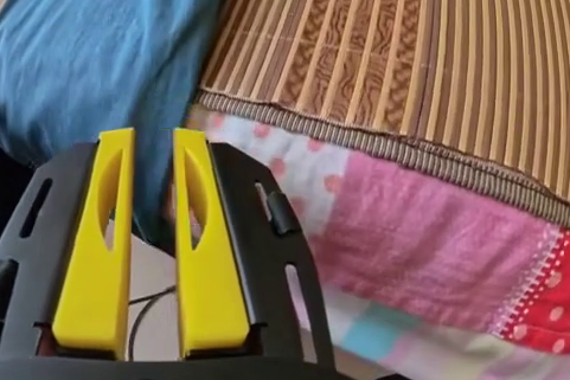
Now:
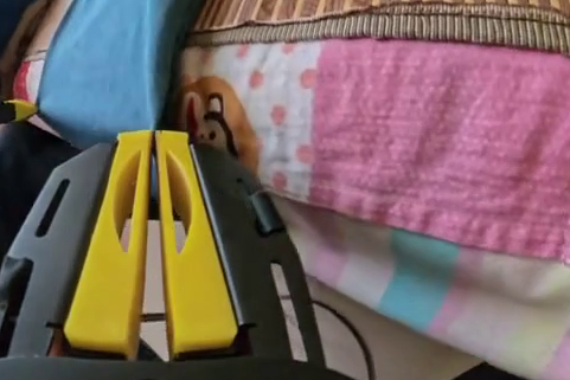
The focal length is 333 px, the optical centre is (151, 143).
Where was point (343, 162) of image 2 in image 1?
[347, 254]
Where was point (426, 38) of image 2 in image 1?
[439, 177]
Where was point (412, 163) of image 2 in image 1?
[402, 265]
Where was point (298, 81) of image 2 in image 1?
[322, 182]
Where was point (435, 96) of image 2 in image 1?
[434, 223]
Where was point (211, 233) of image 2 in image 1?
moved
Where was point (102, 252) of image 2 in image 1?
moved
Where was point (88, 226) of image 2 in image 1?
moved
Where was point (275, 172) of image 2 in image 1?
hidden
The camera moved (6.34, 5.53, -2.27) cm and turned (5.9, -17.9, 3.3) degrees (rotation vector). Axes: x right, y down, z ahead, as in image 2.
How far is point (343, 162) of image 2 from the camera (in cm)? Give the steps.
Match in image 1: (347, 254)
Lens distortion: too large to triangulate
Depth ≈ 12.6 cm
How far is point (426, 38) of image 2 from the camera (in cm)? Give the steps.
Match in image 1: (439, 177)
Lens distortion: too large to triangulate
Depth ≈ 9.3 cm
